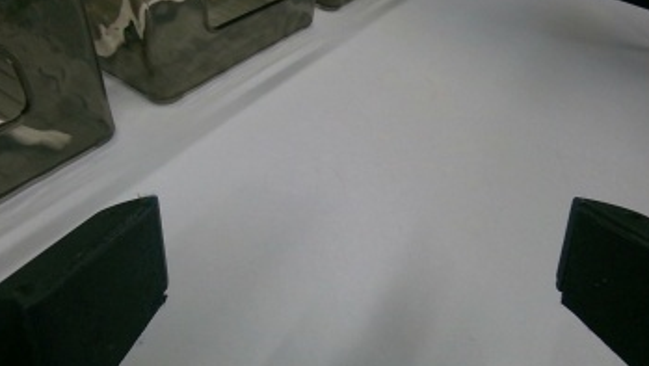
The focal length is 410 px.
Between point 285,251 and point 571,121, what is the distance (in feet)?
0.739

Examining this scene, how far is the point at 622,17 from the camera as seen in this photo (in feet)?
1.407

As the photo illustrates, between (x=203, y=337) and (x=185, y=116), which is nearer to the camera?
(x=203, y=337)

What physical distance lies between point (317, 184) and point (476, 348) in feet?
0.327

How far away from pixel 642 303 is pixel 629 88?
33.1 cm

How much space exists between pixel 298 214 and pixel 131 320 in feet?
0.377

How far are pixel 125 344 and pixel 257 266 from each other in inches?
3.63

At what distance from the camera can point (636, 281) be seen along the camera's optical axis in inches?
2.70

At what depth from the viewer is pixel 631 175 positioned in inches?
9.63

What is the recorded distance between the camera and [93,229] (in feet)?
0.233

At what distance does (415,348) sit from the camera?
151mm

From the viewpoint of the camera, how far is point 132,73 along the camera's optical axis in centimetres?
21.6

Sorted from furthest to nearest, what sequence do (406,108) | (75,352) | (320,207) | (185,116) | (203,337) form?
1. (406,108)
2. (185,116)
3. (320,207)
4. (203,337)
5. (75,352)

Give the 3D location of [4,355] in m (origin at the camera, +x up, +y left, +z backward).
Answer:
(-0.023, 0.042, -0.053)

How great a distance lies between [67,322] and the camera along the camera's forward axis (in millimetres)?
59

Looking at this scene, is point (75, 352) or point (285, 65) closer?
point (75, 352)

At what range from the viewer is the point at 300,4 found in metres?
0.282

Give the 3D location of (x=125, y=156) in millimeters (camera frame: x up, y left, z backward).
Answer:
(12, 95, -193)

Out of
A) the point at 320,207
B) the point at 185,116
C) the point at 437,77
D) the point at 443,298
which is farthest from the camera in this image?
the point at 437,77

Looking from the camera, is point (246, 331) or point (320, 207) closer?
point (246, 331)

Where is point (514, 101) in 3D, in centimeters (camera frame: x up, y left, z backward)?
(5.8, -13.3, -28.3)

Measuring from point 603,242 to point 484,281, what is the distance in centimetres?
10.9

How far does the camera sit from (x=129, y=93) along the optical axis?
224 mm
